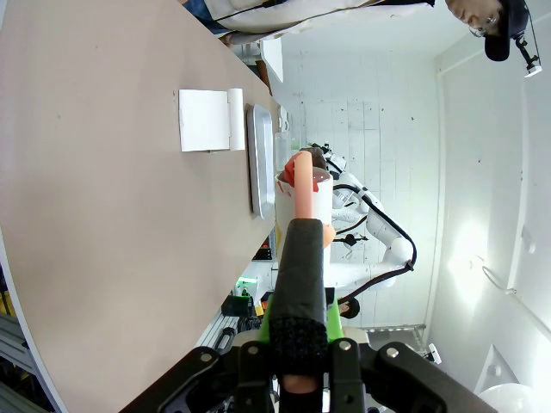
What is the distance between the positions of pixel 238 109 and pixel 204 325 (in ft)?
1.310

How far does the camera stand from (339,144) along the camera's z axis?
3.745 meters

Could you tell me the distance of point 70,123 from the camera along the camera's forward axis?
24.2 centimetres

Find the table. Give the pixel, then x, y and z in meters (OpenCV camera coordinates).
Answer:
(104,172), at (-0.183, -0.041, 0.300)

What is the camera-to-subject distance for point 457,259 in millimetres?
3077

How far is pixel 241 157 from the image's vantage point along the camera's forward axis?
0.848 meters

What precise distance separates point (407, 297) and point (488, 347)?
1.745 meters

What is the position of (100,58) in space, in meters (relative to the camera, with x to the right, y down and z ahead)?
(-0.189, -0.165, 0.274)

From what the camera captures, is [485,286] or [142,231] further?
[485,286]

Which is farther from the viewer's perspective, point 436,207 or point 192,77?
point 436,207

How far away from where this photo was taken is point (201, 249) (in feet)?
1.839

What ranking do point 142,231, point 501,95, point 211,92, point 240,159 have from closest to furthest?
point 142,231 → point 211,92 → point 240,159 → point 501,95

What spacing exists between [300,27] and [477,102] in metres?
2.546

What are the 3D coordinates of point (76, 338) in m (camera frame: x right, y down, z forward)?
(-0.191, 0.122, 0.239)

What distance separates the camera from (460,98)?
2772 millimetres

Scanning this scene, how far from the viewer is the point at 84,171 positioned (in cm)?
26.9

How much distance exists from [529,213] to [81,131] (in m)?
2.548

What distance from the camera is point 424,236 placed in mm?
3696
